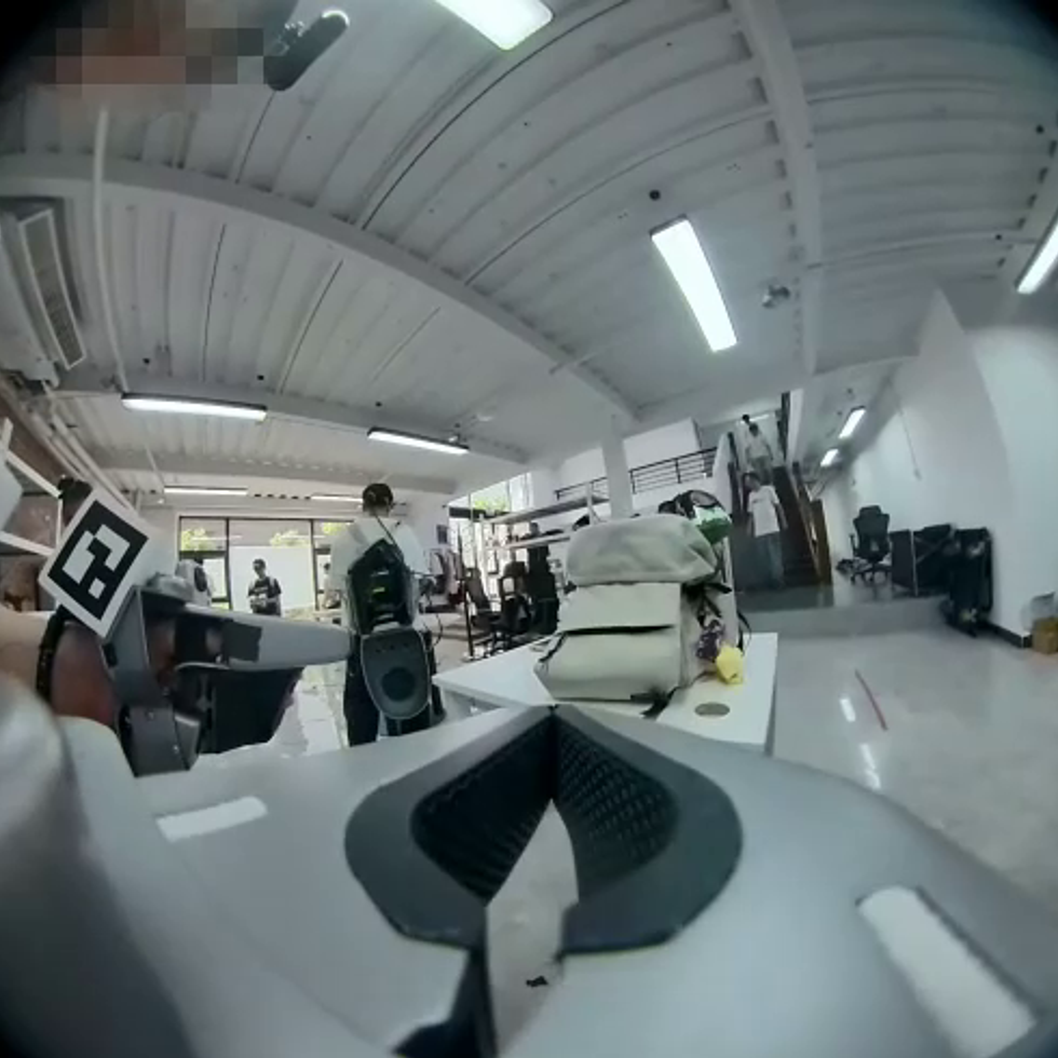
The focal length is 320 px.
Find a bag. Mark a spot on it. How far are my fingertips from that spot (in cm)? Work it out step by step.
Where the fingertips would meet: pixel (537, 699), depth ≈ 10.7 cm
Bag: pixel (631, 620), depth ≈ 56.4 cm
Ahead = object depth - fingertip depth = 56.4 - 10.7 = 45.7 cm
Right of the fingertips ≈ 14.0 cm
Down from the fingertips ≈ 7.9 cm
Distance = sqrt(ahead^2 + right^2 + down^2) = sqrt(45.7^2 + 14.0^2 + 7.9^2) = 48.4 cm
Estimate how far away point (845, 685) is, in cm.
167.6
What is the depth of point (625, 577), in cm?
61.9
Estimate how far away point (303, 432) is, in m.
2.92
